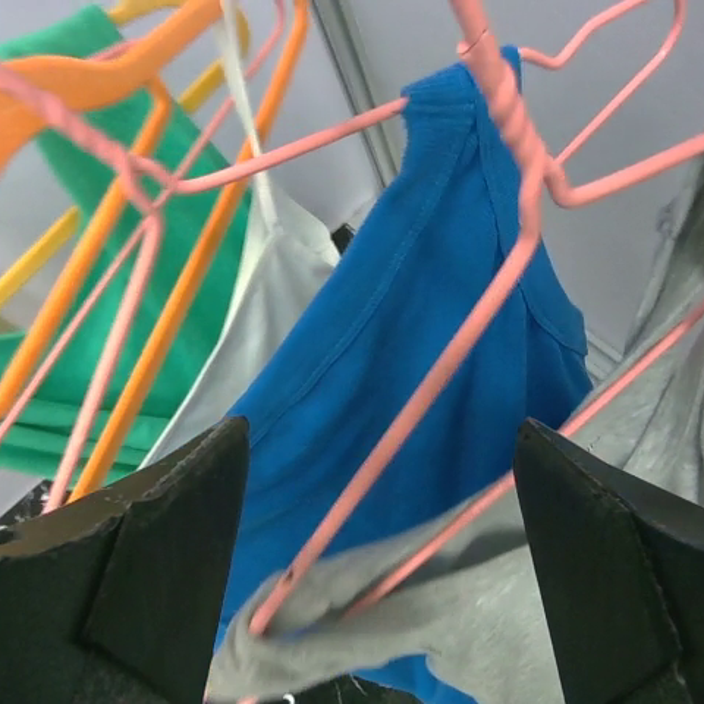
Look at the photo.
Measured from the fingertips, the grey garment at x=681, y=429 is 14 centimeters away.
